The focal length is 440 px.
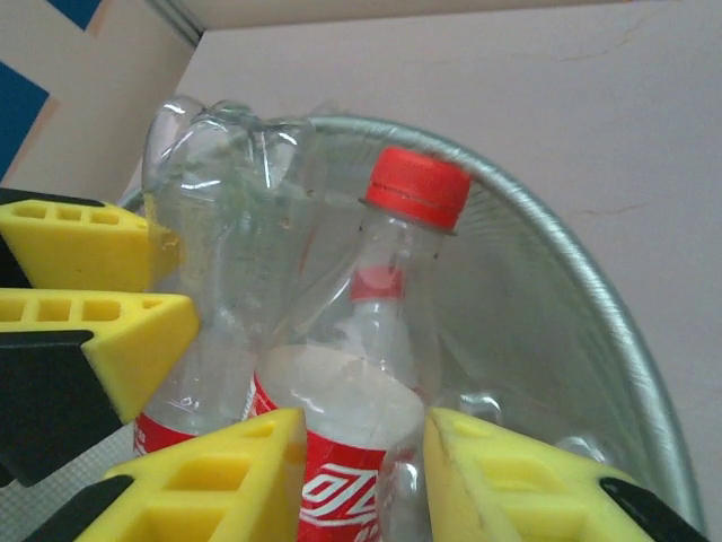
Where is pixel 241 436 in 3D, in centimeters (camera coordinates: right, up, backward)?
(-2.0, -2.9, -7.7)

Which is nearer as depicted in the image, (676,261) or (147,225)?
(147,225)

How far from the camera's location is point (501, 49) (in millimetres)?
480

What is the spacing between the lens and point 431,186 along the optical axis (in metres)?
0.12

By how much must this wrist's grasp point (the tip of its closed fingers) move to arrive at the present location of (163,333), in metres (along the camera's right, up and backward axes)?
(-0.062, 0.014, -0.044)

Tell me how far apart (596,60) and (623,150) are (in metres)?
0.11

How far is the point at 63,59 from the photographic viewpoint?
638mm

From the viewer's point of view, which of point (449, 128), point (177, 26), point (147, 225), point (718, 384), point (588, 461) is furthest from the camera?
point (177, 26)

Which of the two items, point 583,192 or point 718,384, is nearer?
point 718,384

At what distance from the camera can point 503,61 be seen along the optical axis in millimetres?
474

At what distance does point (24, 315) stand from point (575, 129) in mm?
442

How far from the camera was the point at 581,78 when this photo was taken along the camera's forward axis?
1.407 ft

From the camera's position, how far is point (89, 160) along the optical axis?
0.70 meters

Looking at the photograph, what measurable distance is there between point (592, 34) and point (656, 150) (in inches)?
5.84

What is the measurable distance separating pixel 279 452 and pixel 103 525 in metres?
0.03

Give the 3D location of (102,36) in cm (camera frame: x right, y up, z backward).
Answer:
(-39.4, 35.9, -67.3)

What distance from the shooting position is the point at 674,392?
319 millimetres

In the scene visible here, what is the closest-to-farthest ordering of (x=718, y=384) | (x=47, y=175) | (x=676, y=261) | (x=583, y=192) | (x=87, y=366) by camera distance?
(x=87, y=366) < (x=718, y=384) < (x=676, y=261) < (x=583, y=192) < (x=47, y=175)

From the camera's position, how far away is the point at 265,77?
0.64m

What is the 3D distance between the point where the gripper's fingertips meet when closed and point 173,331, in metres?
0.08

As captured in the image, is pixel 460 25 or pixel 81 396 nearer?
pixel 81 396

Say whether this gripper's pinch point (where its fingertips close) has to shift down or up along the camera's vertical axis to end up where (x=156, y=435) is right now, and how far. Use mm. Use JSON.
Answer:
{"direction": "down", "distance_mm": 28}

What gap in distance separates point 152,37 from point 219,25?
0.367 feet

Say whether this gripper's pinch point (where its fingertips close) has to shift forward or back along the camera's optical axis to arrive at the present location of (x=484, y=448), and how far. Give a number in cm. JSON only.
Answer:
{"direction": "back", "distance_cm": 2.2}

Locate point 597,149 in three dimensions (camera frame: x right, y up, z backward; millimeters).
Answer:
(217, 110, -400)

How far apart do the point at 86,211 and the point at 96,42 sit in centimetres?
66.3

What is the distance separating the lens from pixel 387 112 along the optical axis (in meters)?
0.52
